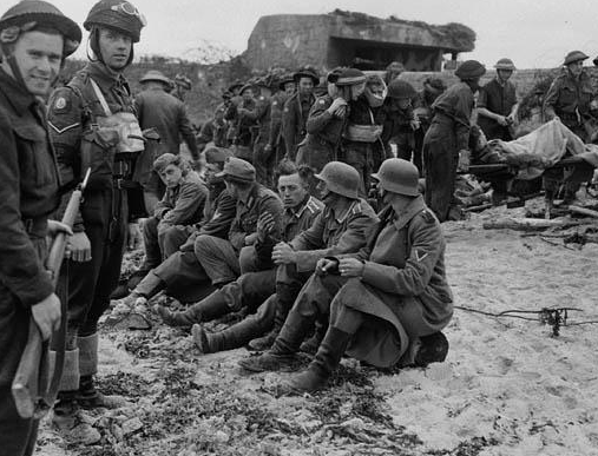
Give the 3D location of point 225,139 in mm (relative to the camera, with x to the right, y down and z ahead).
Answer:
(-1395, -1687, 14693)

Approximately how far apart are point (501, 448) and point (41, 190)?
2.53 meters

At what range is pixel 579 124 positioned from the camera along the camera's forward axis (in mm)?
9840

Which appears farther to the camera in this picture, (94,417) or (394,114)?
(394,114)

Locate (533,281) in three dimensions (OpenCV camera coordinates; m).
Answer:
(2.13, 0.48, 7.12)

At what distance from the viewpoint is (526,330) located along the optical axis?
18.6ft

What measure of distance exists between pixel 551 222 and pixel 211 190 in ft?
14.5

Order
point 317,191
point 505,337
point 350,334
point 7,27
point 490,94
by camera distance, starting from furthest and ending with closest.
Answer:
point 490,94 → point 317,191 → point 505,337 → point 350,334 → point 7,27

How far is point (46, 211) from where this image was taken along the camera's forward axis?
2.76 metres

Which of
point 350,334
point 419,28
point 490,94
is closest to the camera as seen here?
point 350,334

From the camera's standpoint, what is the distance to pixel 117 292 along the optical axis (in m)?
6.79

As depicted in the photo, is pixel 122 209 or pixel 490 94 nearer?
pixel 122 209

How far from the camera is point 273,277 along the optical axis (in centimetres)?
574

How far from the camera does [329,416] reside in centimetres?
422

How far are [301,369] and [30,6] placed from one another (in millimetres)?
2986

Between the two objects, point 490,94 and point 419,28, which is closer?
point 490,94

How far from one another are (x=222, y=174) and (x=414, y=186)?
205 centimetres

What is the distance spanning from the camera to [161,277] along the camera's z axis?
6552 mm

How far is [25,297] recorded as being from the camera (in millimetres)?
2514

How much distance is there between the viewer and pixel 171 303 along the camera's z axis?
6630 mm

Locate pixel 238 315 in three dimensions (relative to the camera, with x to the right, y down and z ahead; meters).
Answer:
(-0.46, 0.67, 5.91)

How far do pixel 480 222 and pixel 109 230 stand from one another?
270 inches

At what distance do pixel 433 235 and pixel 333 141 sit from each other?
335cm
